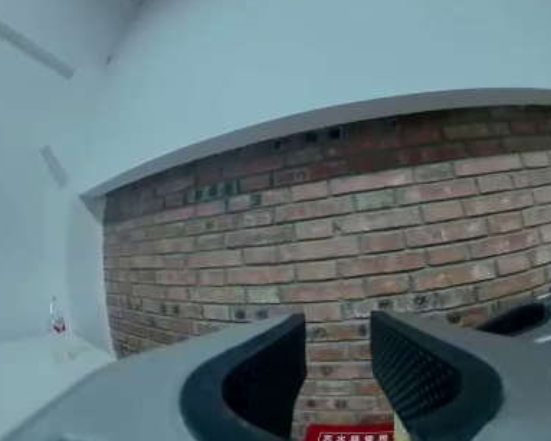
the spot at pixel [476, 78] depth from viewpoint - 32 centimetres
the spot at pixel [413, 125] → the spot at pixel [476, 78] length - 22 centimetres
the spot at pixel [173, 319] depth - 79 centimetres
